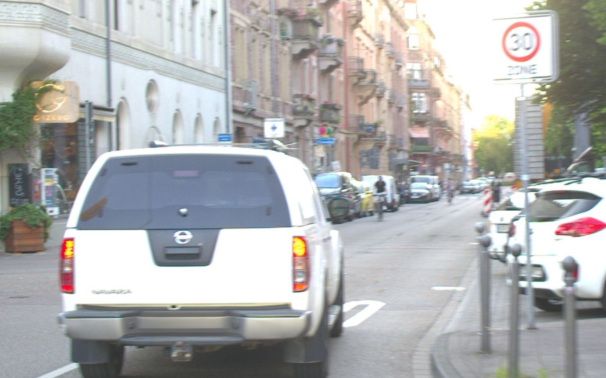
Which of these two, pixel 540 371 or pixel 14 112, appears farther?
pixel 14 112

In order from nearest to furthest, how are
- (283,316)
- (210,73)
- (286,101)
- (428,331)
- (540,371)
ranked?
(283,316) < (540,371) < (428,331) < (210,73) < (286,101)

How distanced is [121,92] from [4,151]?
290 inches

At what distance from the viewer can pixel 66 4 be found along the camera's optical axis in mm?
31197

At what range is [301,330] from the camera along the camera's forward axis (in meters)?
9.62

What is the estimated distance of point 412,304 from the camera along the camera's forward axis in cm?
1873

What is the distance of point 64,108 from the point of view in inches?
1216

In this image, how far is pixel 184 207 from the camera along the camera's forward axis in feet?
37.1

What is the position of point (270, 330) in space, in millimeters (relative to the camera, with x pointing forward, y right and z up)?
(9633, -213, -926)

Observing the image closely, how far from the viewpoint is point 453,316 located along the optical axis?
16.9m

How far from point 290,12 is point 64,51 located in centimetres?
3292

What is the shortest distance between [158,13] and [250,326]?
33.0 meters

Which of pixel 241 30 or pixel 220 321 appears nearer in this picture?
pixel 220 321

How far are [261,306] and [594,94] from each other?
42983 millimetres

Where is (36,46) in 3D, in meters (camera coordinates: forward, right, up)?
(30.05, -5.45, 2.91)

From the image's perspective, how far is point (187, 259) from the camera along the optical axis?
972 cm

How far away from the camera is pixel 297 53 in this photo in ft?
215

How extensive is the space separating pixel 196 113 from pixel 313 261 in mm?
36560

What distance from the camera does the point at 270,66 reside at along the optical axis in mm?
59318

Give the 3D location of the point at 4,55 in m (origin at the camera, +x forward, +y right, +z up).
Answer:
(29.78, -6.05, 2.70)

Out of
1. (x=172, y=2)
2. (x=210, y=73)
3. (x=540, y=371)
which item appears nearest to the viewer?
(x=540, y=371)

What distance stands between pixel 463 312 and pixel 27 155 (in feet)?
52.2
